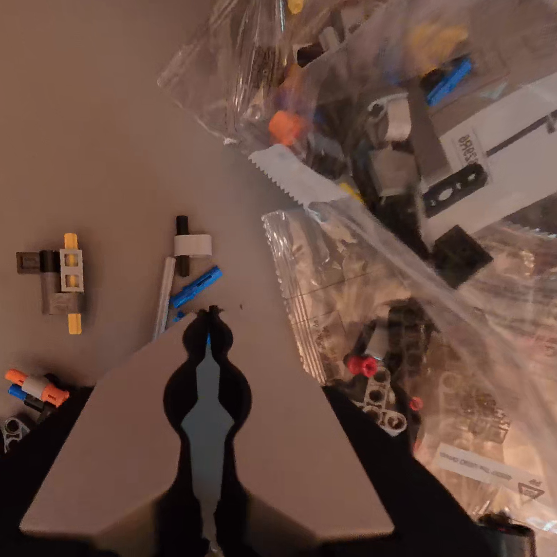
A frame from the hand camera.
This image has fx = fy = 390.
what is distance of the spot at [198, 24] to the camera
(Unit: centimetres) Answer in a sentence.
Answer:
Seen from the camera, the spot at [198, 24] lies at a depth of 18.0 cm.
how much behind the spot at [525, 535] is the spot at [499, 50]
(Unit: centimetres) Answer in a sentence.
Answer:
The offset in depth of the spot at [499, 50] relative to the spot at [525, 535] is 3.2 cm.
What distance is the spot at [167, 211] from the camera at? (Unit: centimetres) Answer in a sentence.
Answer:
The picture puts the spot at [167, 211] at a depth of 16.5 cm.
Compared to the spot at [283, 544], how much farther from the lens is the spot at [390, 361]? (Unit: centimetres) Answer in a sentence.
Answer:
The spot at [390, 361] is farther from the camera than the spot at [283, 544] by 9.3 cm.
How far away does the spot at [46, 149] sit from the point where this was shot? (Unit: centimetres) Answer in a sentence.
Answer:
The spot at [46, 149] has a depth from the camera of 16.0 cm.
